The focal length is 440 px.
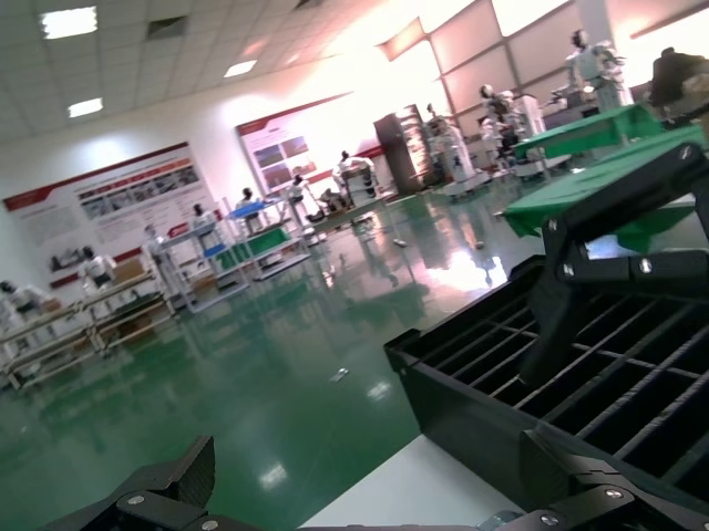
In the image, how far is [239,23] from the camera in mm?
6213

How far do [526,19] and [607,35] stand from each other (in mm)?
1709

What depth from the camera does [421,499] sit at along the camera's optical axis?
565mm

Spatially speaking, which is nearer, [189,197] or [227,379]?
[227,379]

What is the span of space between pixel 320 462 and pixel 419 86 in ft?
28.725

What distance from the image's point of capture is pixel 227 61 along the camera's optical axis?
7.238 meters

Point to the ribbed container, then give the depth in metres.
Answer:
[576,364], 0.496 metres

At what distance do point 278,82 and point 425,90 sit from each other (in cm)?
308.5

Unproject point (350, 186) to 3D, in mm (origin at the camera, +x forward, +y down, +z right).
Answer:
(4971, -880, -10)

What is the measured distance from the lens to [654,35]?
5906mm

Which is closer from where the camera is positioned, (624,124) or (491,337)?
(491,337)

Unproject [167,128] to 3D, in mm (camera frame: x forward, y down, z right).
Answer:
(7677, -2393, -3262)

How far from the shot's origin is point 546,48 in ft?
23.061

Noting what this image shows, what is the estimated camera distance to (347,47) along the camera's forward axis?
872.3 centimetres

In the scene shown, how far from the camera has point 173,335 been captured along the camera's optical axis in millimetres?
5513

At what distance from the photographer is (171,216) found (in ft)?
24.865

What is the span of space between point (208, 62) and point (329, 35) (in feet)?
7.549

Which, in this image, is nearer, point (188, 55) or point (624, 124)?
point (624, 124)
